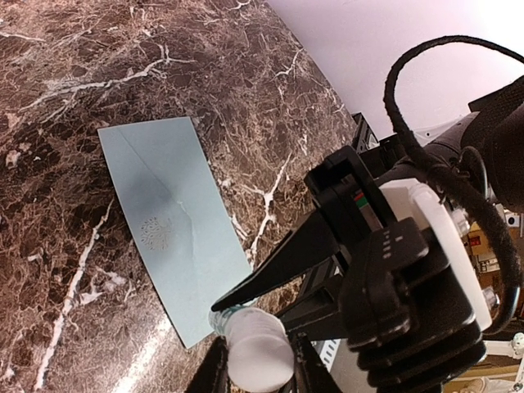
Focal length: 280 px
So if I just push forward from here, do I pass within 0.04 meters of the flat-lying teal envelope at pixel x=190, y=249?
Nope.
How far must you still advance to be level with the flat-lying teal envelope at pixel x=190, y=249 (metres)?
0.156
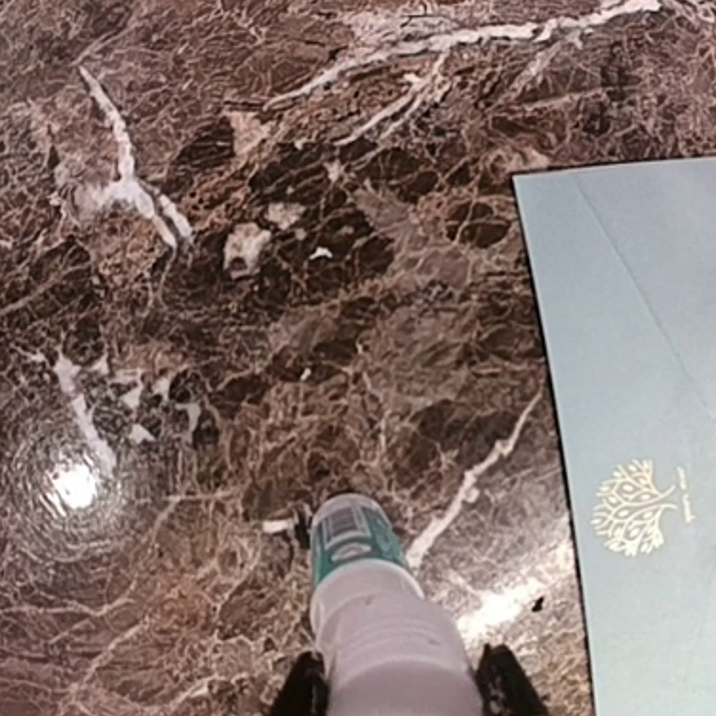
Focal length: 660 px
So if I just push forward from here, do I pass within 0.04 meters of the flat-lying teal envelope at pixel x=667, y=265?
Nope.
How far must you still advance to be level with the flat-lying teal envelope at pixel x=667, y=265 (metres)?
0.128
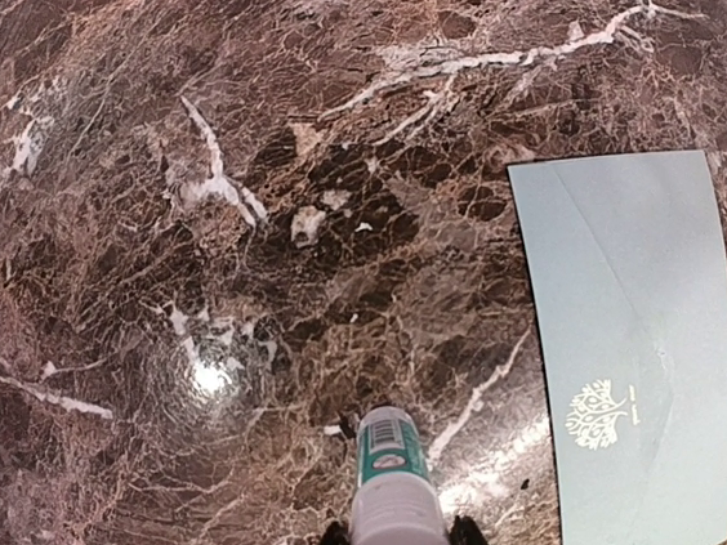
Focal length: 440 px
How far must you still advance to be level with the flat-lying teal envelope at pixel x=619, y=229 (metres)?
0.106
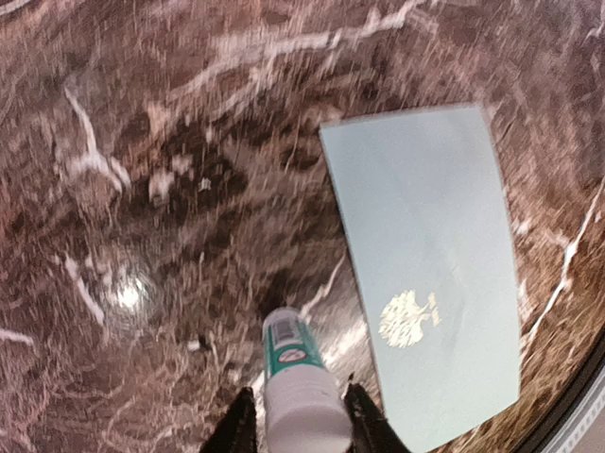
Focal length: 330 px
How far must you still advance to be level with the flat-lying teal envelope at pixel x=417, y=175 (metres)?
0.103
